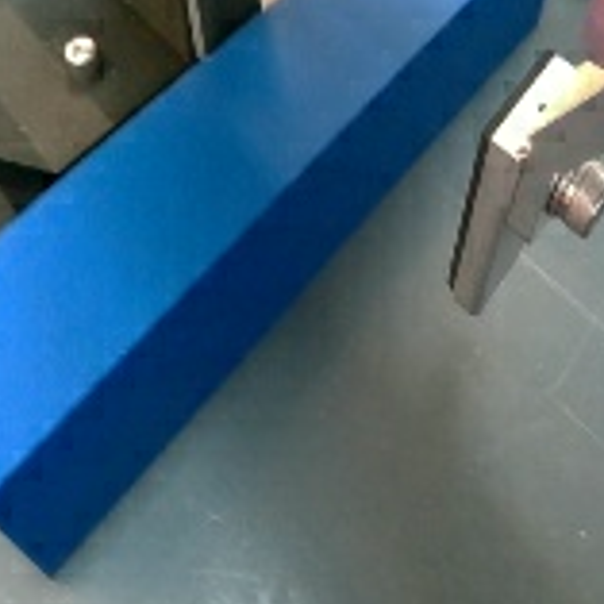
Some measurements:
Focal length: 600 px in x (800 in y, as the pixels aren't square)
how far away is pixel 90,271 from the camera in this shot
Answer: 123 mm
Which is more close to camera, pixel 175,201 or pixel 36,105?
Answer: Pixel 175,201
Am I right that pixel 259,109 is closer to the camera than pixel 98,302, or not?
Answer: No
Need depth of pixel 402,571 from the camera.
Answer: 134 mm
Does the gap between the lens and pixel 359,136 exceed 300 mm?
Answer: No
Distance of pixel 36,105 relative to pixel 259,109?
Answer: 86 mm
